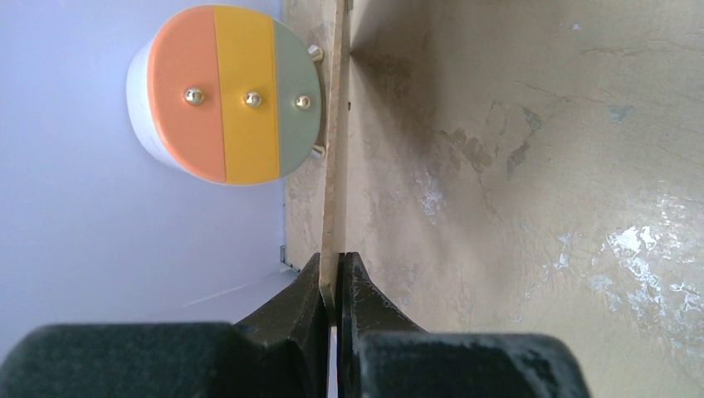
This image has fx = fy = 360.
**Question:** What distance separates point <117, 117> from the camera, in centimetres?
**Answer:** 52 centimetres.

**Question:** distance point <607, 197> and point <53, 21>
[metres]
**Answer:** 0.67 metres.

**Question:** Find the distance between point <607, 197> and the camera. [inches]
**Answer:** 12 inches.

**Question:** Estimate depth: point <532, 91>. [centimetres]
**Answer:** 34 centimetres.

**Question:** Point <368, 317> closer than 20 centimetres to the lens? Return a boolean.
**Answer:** True

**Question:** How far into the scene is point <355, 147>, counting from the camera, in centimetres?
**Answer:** 54 centimetres.

